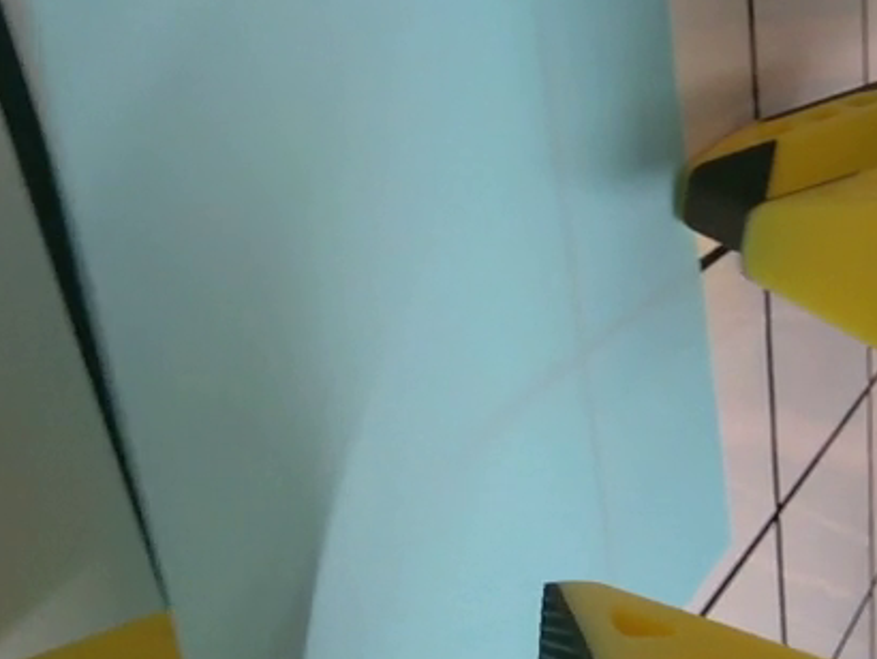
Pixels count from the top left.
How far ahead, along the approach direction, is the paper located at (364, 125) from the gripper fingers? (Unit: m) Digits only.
0.060
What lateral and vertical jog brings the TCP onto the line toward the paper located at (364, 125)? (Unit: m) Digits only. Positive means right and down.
(-0.009, -0.040)
